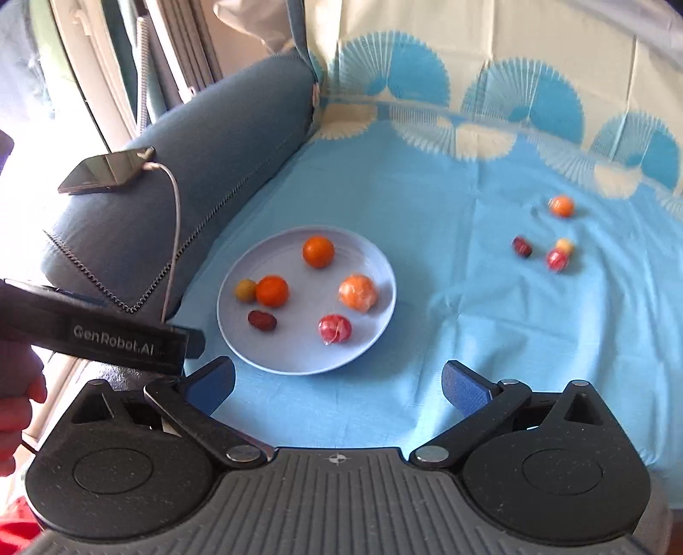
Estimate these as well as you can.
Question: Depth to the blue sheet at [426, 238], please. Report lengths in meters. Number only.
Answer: 0.414

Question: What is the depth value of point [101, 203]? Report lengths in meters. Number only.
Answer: 0.297

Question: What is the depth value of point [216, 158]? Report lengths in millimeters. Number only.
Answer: 418

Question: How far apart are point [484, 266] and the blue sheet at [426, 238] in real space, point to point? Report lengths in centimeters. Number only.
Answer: 8.6

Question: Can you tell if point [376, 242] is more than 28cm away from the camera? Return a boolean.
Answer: true

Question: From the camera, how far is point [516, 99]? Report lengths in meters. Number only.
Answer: 0.496

